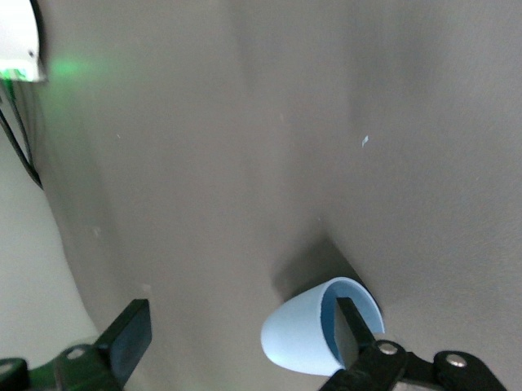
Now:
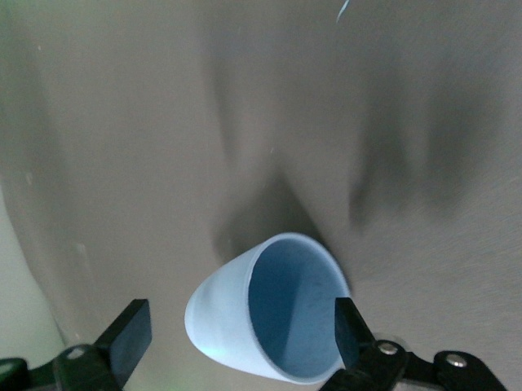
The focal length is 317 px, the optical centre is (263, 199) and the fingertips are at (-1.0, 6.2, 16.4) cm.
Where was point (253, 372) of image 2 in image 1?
[325, 375]
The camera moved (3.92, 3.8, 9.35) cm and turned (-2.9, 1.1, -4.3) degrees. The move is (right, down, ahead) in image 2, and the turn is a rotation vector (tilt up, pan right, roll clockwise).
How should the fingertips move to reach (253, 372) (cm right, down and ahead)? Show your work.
Match in image 1: (325, 375)
Lens distortion: small
With the camera's turn undone = (325, 375) rotated by (2.9, -1.1, 4.3) degrees = (305, 358)
Disparity in x = 305 - 253 = 52 px
Pixels from centre = 305 - 263 = 42 px
Depth = (focal length * move right - pixels from centre * move ahead) / disparity = (317 * 3.92 - 42 * 9.35) / 52 = (1242.64 - 392.7) / 52 = 849.94 / 52 = 16.3 cm
Right of the camera = (x - centre x) * depth / focal length = (253 - 263) * 16.3 / 317 = -0.5 cm
Down from the camera = (y - centre y) * depth / focal length = (372 - 199) * 16.3 / 317 = 8.9 cm
From the fingertips = (right, down, depth) - fingertips = (-0.5, 8.9, 16.3) - (-1.0, 6.2, 16.4) = (0.5, 2.7, -0.1) cm
If I closed now, would that point be between the fingertips? no
